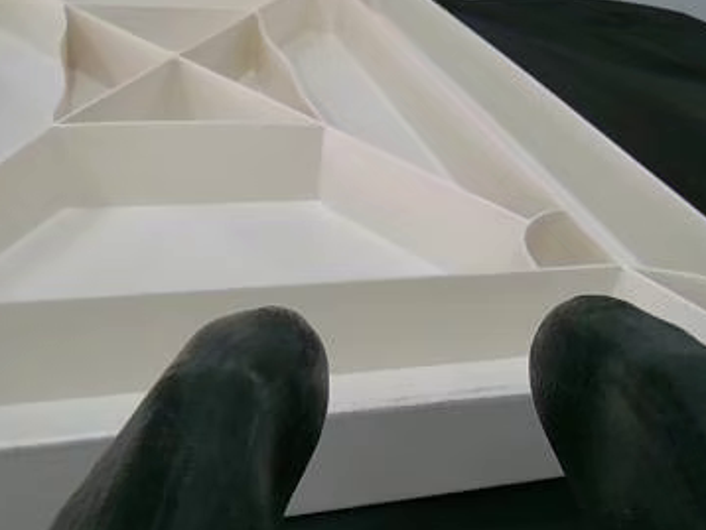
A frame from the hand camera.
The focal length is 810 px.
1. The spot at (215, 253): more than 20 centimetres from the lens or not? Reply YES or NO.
YES.
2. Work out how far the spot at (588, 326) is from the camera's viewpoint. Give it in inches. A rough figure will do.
Its depth is about 3 inches.
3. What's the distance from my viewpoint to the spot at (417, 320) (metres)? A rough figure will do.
0.23 metres, roughly.
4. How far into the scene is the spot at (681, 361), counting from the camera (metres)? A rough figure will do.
That's 0.07 metres.
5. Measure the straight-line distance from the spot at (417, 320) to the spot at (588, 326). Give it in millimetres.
Somewhere around 141 millimetres.
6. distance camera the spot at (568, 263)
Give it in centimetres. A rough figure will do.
26 centimetres or so.
